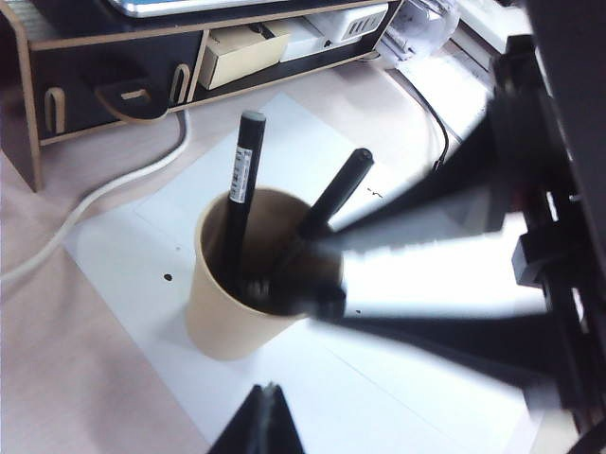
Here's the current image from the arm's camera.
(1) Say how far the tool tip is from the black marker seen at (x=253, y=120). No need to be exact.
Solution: 132 mm from the fingertips.
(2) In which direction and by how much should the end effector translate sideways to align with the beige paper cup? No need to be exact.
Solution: 33 mm to the left, roughly.
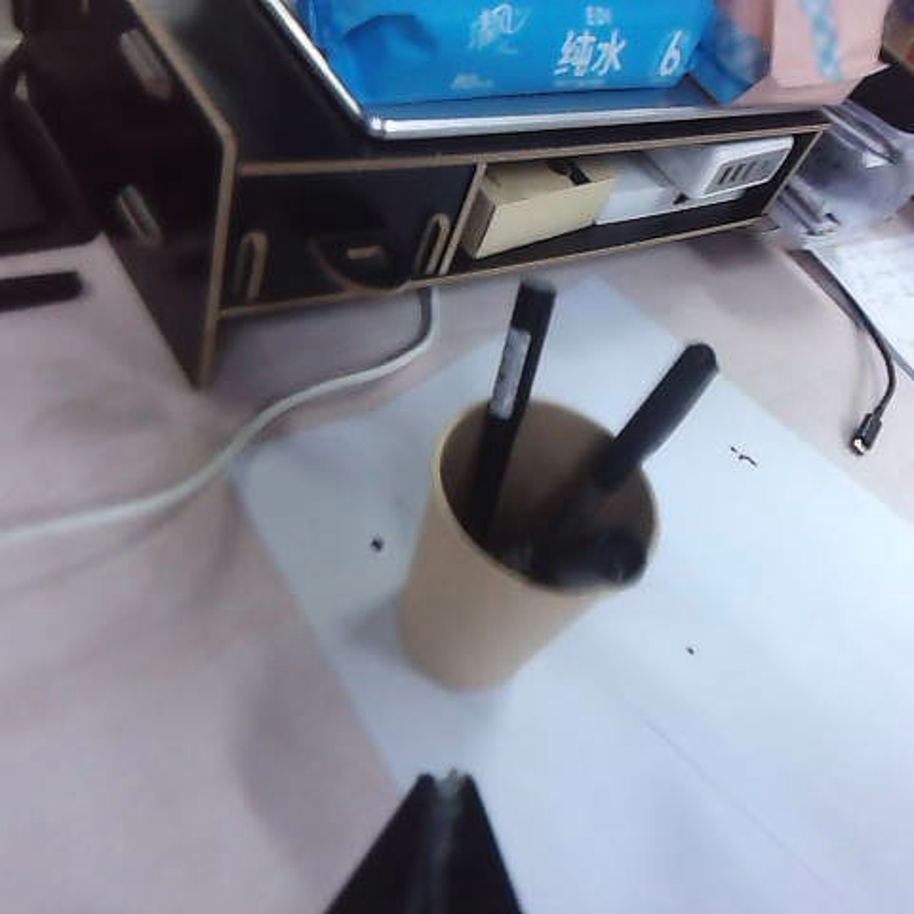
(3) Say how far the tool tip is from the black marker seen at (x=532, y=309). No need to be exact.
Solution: 187 mm from the fingertips.
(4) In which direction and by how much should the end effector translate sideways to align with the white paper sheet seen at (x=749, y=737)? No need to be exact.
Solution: 94 mm to the right, roughly.
